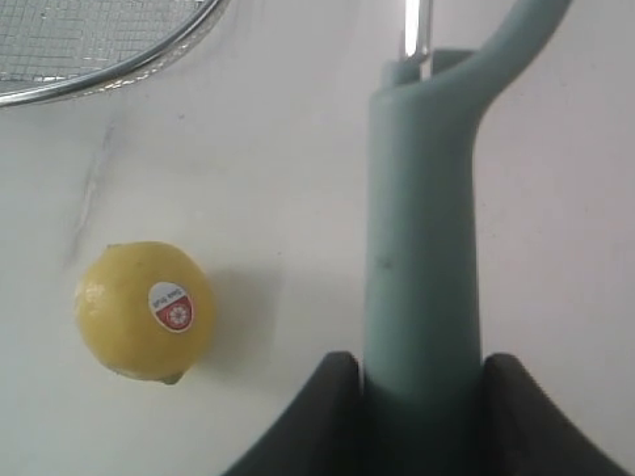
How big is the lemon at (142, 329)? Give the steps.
Real span ≈ 6.1 cm
Edge pixels: (136, 378), (155, 241)
Span in the image = sqrt((155 - 136)^2 + (378 - 241)^2) = 138 px
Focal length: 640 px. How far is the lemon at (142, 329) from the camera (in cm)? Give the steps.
Depth = focal length * real span / span in the image = 640 * 6.1 / 138 = 28.3 cm
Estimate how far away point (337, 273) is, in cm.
33.1
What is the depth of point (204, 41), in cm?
37.1
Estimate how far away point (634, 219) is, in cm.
32.8
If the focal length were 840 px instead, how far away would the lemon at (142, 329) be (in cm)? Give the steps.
Depth = focal length * real span / span in the image = 840 * 6.1 / 138 = 37.1 cm
